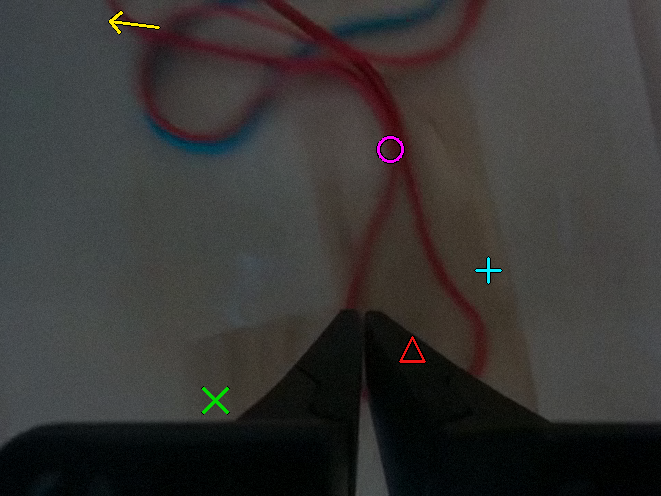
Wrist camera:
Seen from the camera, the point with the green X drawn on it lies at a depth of 11 cm.
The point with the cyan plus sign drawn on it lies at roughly 11 cm from the camera.
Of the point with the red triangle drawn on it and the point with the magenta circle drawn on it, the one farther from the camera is the point with the magenta circle drawn on it.
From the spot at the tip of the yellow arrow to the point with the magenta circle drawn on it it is 8 cm.
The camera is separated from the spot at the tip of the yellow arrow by 11 cm.
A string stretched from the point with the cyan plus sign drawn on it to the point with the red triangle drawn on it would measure 4 cm.
